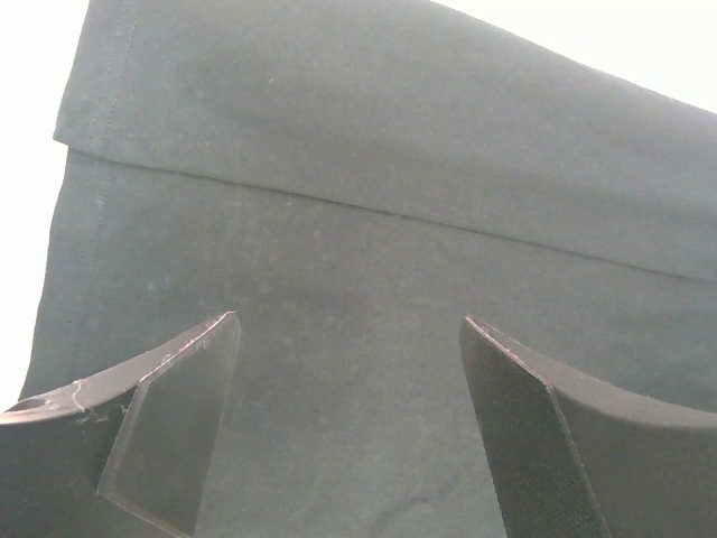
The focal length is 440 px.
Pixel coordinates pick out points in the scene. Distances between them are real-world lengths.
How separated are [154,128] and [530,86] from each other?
0.651 ft

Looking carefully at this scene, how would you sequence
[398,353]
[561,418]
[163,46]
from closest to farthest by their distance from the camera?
[561,418] < [163,46] < [398,353]

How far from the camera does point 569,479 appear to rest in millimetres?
72

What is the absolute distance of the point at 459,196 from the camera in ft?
0.784

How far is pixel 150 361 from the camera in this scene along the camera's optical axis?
10.1 centimetres

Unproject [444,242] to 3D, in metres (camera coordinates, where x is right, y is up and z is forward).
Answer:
(0.052, 0.017, 0.240)

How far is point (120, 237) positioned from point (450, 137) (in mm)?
173

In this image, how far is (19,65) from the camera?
0.627 feet

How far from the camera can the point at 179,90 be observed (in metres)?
0.204

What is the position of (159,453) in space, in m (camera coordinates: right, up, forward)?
(-0.039, -0.037, 0.089)

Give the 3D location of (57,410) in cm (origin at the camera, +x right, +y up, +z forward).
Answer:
(-4.6, -2.2, 6.8)

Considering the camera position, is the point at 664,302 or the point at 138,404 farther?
the point at 664,302

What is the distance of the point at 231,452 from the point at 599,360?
0.734ft

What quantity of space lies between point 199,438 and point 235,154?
0.142m

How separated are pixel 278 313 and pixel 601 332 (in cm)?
19.6

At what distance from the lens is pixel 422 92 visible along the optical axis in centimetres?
22.9

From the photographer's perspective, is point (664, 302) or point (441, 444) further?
point (664, 302)

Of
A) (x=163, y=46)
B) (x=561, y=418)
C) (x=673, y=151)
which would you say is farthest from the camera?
(x=673, y=151)

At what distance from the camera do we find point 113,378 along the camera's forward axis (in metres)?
0.089

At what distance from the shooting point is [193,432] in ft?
0.352

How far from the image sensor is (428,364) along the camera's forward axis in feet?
0.804

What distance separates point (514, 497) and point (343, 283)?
0.478 feet

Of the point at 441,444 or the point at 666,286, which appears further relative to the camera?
the point at 666,286
